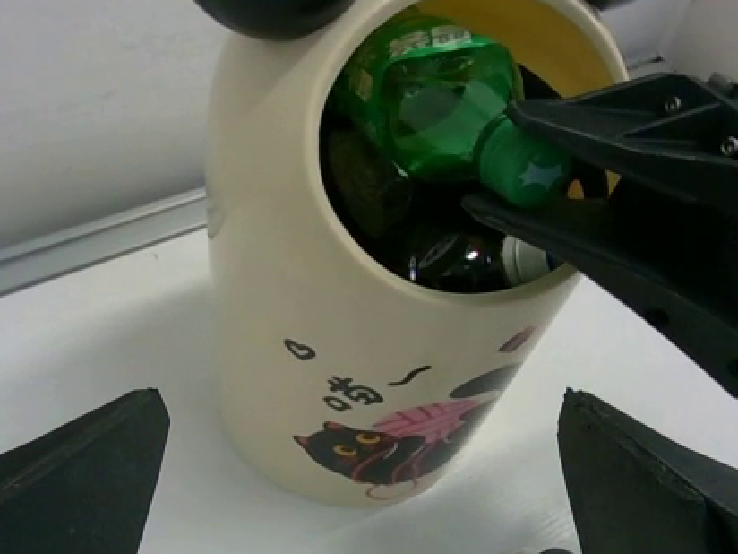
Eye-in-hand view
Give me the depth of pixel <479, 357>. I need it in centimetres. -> I'd say 33.1 centimetres.
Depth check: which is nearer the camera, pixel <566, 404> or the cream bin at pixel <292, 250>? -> Pixel <566, 404> is in front.
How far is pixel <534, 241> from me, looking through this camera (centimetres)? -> Close to 26.0 centimetres.
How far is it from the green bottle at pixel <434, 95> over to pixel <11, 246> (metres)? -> Close to 0.468 metres.
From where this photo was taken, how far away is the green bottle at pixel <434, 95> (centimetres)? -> It's 27.6 centimetres away.
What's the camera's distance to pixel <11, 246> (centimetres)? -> The depth is 60.5 centimetres.
